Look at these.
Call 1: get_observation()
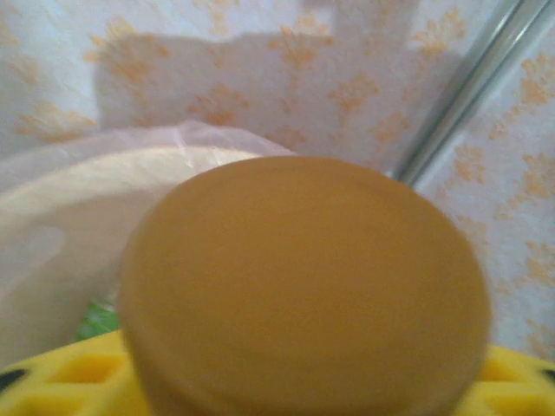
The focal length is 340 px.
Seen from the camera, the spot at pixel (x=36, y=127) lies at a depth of 28 cm.
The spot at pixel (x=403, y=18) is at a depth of 30 cm.
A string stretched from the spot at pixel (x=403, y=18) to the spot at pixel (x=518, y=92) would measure 14 cm.
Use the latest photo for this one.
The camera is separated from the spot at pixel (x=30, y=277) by 19 cm.
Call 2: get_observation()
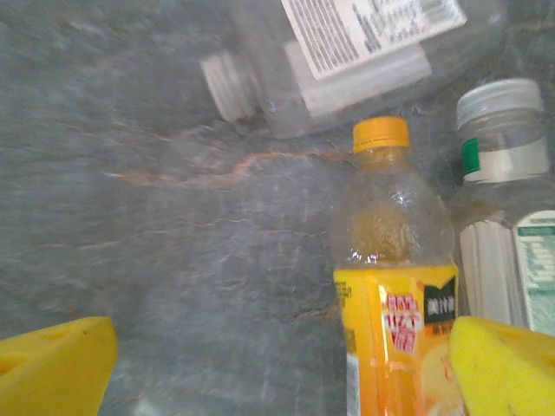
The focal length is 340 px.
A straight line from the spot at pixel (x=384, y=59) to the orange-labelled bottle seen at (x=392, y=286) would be 12 cm long.
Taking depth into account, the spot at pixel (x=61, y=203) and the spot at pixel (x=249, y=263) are 14 cm apart.
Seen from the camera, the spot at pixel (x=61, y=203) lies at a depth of 24 cm.
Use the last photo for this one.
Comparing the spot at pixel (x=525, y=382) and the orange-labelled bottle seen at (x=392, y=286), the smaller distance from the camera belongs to the spot at pixel (x=525, y=382).
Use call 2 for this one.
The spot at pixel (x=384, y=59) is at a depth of 18 cm.
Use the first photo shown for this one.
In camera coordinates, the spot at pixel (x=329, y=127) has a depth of 39 cm.
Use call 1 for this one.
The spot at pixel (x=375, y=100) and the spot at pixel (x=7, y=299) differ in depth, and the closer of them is the spot at pixel (x=7, y=299).
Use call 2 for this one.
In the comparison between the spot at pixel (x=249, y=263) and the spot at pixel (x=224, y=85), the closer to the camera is the spot at pixel (x=224, y=85).
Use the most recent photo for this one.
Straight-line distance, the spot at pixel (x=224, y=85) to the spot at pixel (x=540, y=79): 20 cm.
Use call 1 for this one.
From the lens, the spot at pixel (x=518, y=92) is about 34 cm away.
